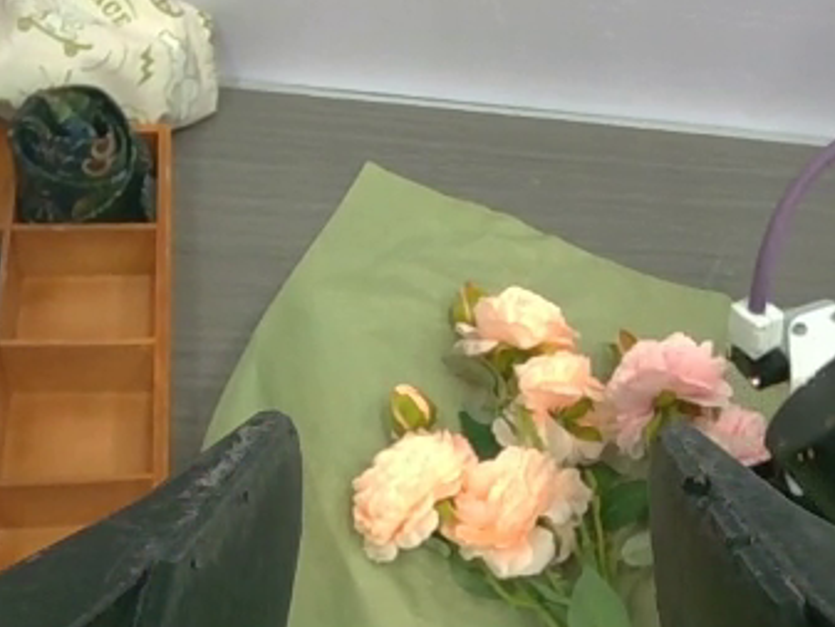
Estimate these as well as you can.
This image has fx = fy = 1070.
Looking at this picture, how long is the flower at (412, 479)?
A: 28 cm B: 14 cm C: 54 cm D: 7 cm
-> D
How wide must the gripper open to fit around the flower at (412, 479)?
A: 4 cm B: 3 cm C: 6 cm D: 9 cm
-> A
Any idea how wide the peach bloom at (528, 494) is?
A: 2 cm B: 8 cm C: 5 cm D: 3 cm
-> C
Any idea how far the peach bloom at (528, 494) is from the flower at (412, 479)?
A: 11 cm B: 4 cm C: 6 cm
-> C
